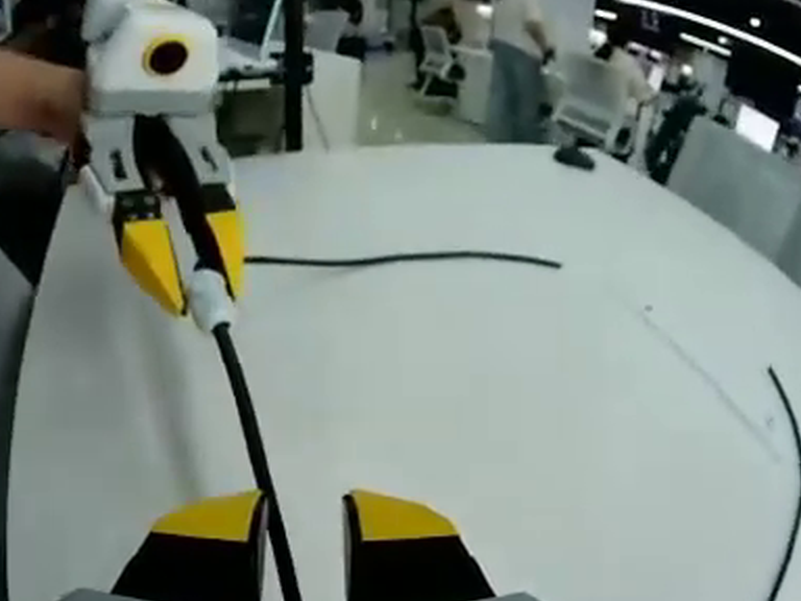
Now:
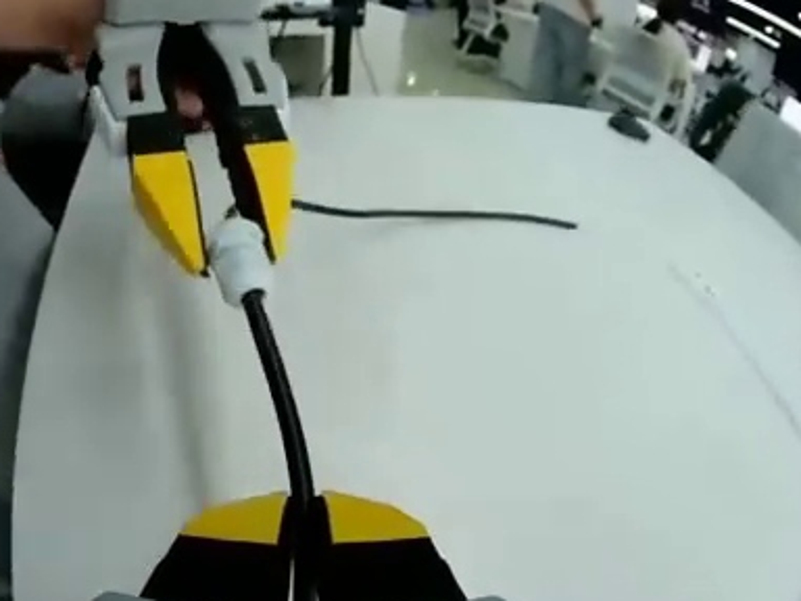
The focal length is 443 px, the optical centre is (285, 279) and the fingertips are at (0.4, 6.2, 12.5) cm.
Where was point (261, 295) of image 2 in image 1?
[227, 327]
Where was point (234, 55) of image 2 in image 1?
[191, 142]
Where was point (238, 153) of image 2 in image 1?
[200, 220]
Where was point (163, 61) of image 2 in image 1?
[137, 146]
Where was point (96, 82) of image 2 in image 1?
[86, 162]
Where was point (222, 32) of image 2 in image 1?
[181, 123]
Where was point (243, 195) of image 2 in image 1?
[205, 252]
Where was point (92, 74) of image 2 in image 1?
[80, 153]
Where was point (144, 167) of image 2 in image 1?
[134, 234]
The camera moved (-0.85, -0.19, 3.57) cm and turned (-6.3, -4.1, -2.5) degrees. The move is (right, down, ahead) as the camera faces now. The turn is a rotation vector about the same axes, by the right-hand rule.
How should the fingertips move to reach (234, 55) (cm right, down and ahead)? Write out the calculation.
In image 1: (191, 142)
Lens distortion: too large to triangulate
Depth by eye ~ 19.2 cm
Right of the camera ~ -2.5 cm
Down from the camera ~ -10.8 cm
From the fingertips = (right, down, depth) - fingertips = (-2.5, -10.8, 19.2) - (0.4, 6.2, 12.5) = (-2.9, -17.0, 6.7) cm
Between the fingers? no
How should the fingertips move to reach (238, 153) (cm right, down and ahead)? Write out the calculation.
In image 1: (200, 220)
Lens distortion: too large to triangulate
Depth by eye ~ 18.3 cm
Right of the camera ~ -2.0 cm
Down from the camera ~ -5.4 cm
From the fingertips = (right, down, depth) - fingertips = (-2.0, -5.4, 18.3) - (0.4, 6.2, 12.5) = (-2.4, -11.6, 5.8) cm
Between the fingers? no
